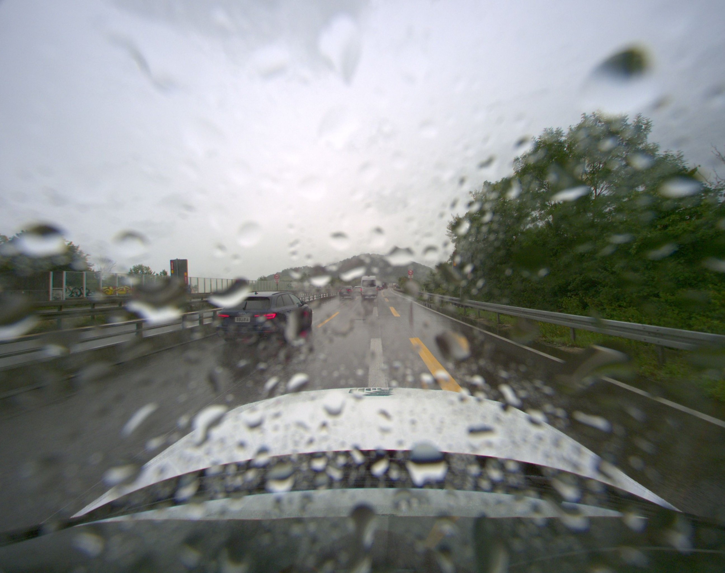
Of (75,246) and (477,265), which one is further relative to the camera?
(75,246)

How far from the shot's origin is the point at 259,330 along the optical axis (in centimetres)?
641

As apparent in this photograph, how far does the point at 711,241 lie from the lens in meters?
7.66

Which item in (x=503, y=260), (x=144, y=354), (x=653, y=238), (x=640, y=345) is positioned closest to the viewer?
(x=640, y=345)

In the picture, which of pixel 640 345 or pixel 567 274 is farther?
pixel 567 274

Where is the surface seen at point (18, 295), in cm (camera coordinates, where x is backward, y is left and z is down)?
(-2675, 3441, 107)

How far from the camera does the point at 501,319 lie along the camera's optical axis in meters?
10.7

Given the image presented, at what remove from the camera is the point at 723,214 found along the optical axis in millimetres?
7603

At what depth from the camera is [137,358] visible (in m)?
6.11

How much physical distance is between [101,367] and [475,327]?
10.5 meters

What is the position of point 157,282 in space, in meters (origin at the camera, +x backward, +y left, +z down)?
(-42.79, 33.22, -0.34)

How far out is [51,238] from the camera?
32262mm

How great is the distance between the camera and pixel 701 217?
7.30 m

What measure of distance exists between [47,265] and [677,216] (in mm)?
52783

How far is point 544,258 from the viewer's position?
14.3m

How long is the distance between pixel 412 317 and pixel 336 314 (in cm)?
2465

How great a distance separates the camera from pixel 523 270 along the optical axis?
15701 mm

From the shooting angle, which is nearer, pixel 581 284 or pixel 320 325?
pixel 320 325

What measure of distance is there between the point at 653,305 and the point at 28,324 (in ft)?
73.0

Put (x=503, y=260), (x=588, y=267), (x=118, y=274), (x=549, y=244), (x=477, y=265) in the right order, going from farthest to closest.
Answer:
(x=118, y=274) > (x=477, y=265) > (x=503, y=260) > (x=549, y=244) > (x=588, y=267)

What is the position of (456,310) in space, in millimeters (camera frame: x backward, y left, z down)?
(-15330, -5019, 1423)

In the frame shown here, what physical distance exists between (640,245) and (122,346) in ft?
53.3

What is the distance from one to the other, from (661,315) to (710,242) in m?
2.53
